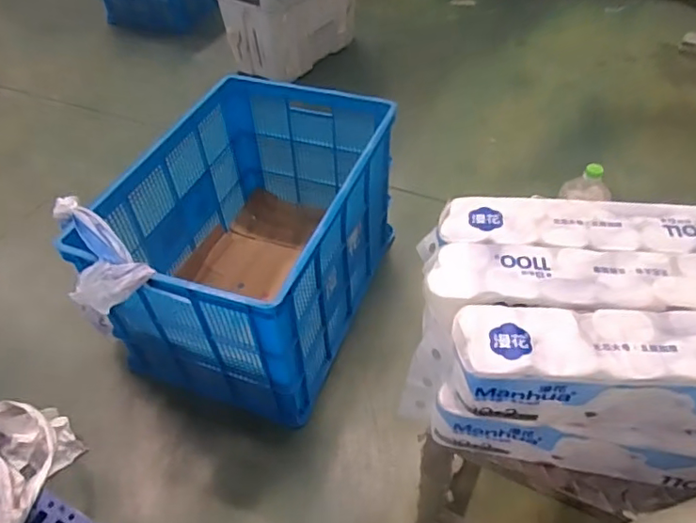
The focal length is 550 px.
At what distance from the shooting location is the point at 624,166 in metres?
2.13

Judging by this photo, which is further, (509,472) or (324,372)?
(324,372)

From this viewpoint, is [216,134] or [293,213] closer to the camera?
[216,134]

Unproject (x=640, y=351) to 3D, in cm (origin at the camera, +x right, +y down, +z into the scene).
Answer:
(36.4, 11.2, 68.4)

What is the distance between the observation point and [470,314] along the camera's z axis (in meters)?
0.74

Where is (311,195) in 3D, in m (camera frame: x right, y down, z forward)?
(-0.125, -0.229, 1.897)

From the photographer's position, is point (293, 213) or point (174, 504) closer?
point (174, 504)

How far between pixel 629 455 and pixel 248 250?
1.33 m

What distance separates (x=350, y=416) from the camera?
1.42 metres

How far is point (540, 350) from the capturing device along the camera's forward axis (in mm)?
692

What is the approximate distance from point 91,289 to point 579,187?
98.7 centimetres

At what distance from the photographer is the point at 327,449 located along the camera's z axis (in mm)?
1366

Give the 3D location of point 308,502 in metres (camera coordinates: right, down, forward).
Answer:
(-0.091, 0.563, 1.283)

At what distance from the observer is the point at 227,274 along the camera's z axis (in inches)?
70.23

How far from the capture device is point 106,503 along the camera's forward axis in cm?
132.3

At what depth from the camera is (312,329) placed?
4.449ft

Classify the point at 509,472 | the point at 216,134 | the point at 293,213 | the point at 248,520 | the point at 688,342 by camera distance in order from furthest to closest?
the point at 293,213 > the point at 216,134 > the point at 248,520 > the point at 509,472 > the point at 688,342

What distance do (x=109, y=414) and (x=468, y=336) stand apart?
3.824ft

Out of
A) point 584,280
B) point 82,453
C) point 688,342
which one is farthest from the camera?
point 82,453

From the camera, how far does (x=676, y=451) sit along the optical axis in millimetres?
763

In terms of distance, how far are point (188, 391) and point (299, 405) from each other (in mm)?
327

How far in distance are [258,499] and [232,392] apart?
0.26m

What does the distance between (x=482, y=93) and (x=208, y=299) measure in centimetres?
211.6
